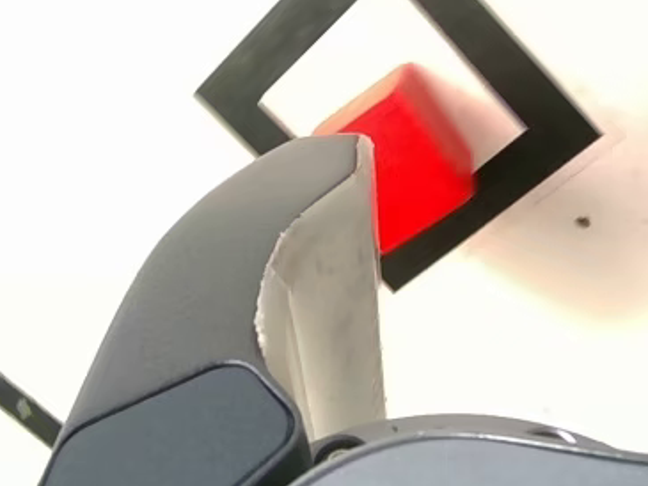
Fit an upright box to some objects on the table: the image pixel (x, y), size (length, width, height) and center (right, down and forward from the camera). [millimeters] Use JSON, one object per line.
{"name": "red block", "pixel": [423, 164], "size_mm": [43, 34, 44], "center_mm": [25, -32, 220]}

